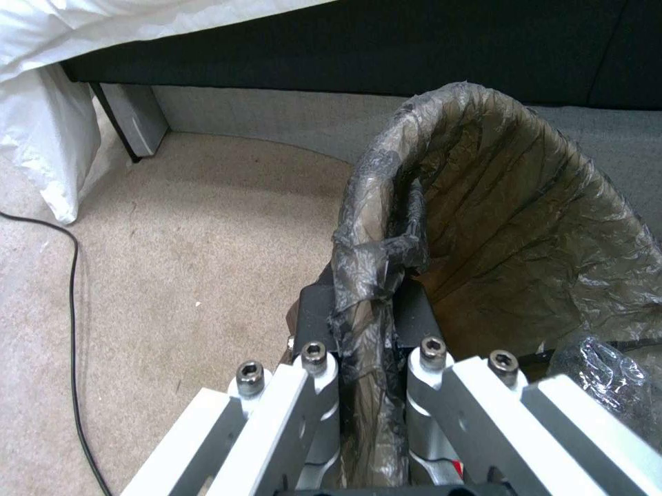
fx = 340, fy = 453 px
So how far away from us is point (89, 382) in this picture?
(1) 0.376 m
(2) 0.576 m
2

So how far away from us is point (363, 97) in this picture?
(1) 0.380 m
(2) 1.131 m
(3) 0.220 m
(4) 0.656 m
4

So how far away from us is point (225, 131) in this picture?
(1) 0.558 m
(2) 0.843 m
2

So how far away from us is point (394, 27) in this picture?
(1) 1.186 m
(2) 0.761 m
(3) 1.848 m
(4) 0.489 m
4

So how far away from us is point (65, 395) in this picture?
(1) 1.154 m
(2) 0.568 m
2

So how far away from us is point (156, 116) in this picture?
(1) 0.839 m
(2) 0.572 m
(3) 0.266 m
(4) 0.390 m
1

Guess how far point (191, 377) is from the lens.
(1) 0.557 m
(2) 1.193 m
1

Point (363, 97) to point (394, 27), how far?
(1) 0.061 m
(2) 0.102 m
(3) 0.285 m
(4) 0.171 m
4

